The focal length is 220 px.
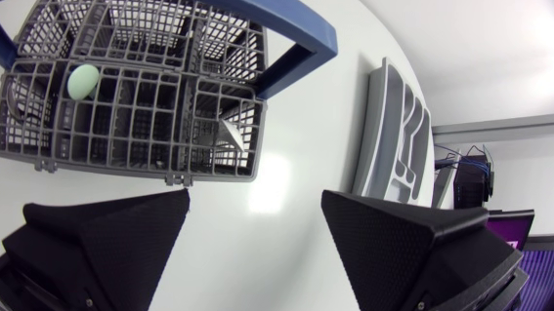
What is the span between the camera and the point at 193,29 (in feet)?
0.498

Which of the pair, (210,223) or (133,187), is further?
(210,223)

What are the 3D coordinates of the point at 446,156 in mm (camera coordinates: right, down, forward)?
(1109, 30, 1138)

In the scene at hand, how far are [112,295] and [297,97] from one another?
0.338m

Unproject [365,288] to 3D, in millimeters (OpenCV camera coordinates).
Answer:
(35, 51, 70)

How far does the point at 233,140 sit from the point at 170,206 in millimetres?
77

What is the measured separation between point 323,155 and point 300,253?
0.560ft

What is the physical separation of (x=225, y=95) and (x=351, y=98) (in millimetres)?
319

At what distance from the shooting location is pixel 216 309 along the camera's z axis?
0.874 ft

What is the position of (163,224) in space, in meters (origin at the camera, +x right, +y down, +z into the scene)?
(-0.044, 0.029, 0.077)

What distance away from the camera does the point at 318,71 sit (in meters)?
0.368

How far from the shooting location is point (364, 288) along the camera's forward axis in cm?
7.0

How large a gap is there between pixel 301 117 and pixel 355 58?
8.68 inches

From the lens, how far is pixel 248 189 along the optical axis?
296mm

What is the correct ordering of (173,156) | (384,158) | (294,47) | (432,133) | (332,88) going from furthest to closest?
(432,133), (384,158), (332,88), (173,156), (294,47)

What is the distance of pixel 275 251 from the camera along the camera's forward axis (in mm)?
318

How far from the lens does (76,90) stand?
0.280 ft

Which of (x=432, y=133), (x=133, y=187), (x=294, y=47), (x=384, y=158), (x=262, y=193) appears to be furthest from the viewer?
(x=432, y=133)

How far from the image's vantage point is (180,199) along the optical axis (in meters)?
0.094

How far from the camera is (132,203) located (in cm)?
6.0

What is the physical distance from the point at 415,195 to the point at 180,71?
612mm

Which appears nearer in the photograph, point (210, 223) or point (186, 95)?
point (186, 95)

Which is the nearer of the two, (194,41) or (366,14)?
(194,41)
